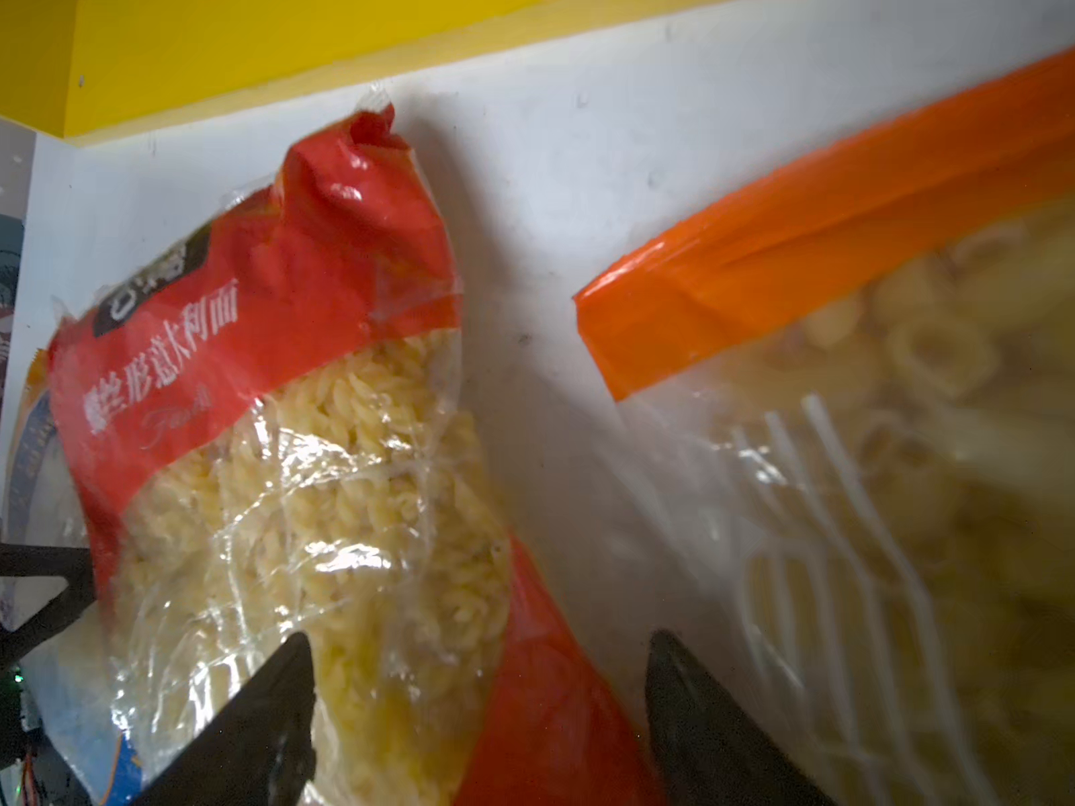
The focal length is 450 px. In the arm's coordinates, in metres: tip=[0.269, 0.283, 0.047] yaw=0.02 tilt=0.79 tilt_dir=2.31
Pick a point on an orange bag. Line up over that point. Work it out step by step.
Orange bag: at (815, 230)
Spot straight below the gripper: (482, 656)
Error right in the image ≈ 0.061 m
Error up in the image ≈ 0.076 m
Image right, in the arm's axes = (cos(yaw), sin(yaw)) = (cos(0.02), sin(0.02)) = (1.000, 0.020)
Image up, in the arm's axes = (-sin(yaw), cos(yaw)) = (-0.020, 1.000)
Move = error right × image right + error up × image up = 0.061 × (1.000, 0.020) + 0.076 × (-0.020, 1.000) = (0.059, 0.077) m
Target = tip + move = (0.269, 0.283) + (0.059, 0.077) = (0.328, 0.360) m
Distance to move = √(0.059² + 0.077²) = 0.097 m
Already lined up (within 0.02 m)? 0.097 ≥ 0.02, so no
